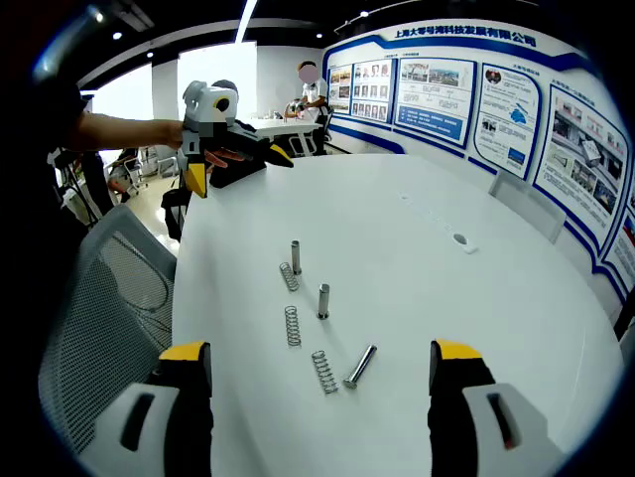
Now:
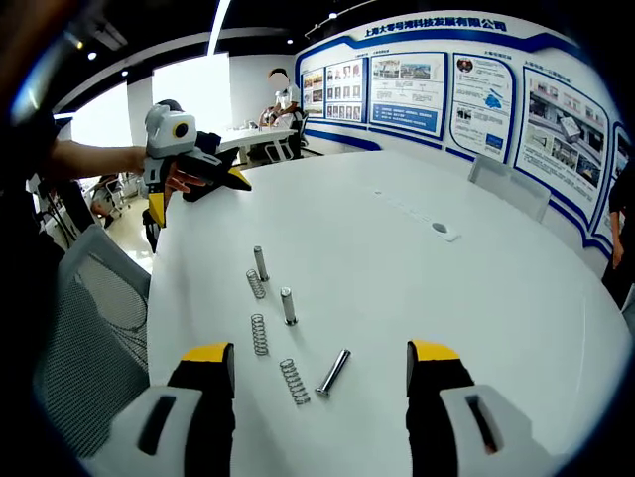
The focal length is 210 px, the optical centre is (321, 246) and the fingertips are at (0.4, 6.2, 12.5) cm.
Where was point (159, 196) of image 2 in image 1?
[200, 166]
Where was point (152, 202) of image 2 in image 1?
[192, 172]
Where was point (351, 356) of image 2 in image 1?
[377, 351]
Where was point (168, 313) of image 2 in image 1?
[195, 298]
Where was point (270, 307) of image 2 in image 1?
[303, 300]
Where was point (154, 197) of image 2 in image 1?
[194, 167]
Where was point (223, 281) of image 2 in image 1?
[254, 270]
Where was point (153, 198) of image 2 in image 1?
[193, 168]
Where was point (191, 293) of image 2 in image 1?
[220, 280]
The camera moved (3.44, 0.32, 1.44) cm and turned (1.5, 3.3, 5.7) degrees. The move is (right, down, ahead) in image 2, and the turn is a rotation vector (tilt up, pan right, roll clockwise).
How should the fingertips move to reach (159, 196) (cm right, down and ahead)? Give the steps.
Same point in image 1: (200, 166)
Lens distortion: too large to triangulate
Depth by eye ≈ 19.5 cm
Right of the camera ≈ -19.9 cm
Down from the camera ≈ -6.1 cm
Offset = (right, down, depth) − fingertips = (-19.9, -6.1, 19.5) − (0.4, 6.2, 12.5) = (-20.3, -12.3, 7.0) cm
Between the fingers? no
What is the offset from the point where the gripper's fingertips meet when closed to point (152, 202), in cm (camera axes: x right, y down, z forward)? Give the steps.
Same point in image 1: (192, 172)
Lens distortion: too large to triangulate
Depth by eye ≈ 18.6 cm
Right of the camera ≈ -20.2 cm
Down from the camera ≈ -5.2 cm
Offset = (right, down, depth) − fingertips = (-20.2, -5.2, 18.6) − (0.4, 6.2, 12.5) = (-20.6, -11.4, 6.1) cm
Between the fingers? no
